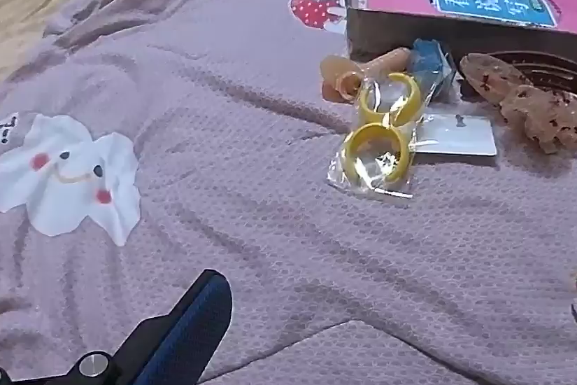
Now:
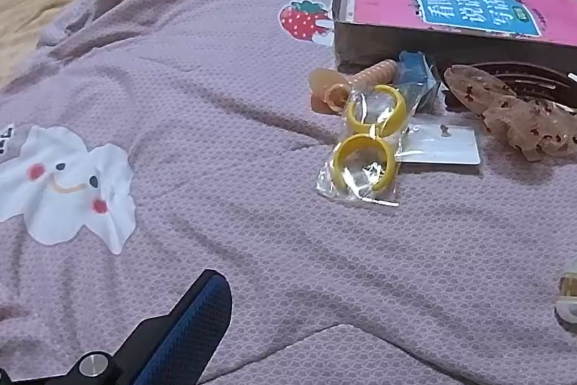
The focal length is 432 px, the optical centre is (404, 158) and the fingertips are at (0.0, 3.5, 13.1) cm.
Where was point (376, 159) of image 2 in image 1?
[389, 149]
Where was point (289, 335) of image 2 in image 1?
[297, 331]
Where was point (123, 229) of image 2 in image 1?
[127, 220]
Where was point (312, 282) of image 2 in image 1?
[322, 276]
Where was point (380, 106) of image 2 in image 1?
[393, 95]
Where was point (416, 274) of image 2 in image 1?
[430, 268]
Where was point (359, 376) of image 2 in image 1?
[370, 375]
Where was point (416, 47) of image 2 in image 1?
[430, 35]
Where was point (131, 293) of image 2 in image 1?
[135, 286]
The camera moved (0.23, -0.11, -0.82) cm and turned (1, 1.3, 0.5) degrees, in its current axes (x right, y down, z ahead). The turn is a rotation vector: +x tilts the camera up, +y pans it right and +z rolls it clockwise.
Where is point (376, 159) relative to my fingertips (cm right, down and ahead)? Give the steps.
Same point in image 1: (389, 149)
Lens distortion: small
With the camera's turn undone = (389, 149) rotated by (-1, -1.3, -0.5) degrees = (379, 157)
Parallax in x = 379 - 376 = 3 px, too small to triangulate
Estimated depth ≈ 25.6 cm
Right of the camera = (x - centre x) * depth / focal length = (376 - 404) * 25.6 / 432 = -1.7 cm
Down from the camera = (y - centre y) * depth / focal length = (159 - 158) * 25.6 / 432 = 0.1 cm
Offset = (right, down, depth) - fingertips = (-1.7, 0.1, 25.6) - (0.0, 3.5, 13.1) = (-1.7, -3.4, 12.5) cm
Between the fingers? no
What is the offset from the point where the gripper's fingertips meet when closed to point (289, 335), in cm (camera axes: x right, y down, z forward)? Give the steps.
Same point in image 1: (297, 331)
Lens distortion: too large to triangulate
Estimated depth ≈ 19.0 cm
Right of the camera ≈ -5.6 cm
Down from the camera ≈ 8.5 cm
Offset = (right, down, depth) - fingertips = (-5.6, 8.5, 19.0) - (0.0, 3.5, 13.1) = (-5.6, 5.0, 5.9) cm
Between the fingers? no
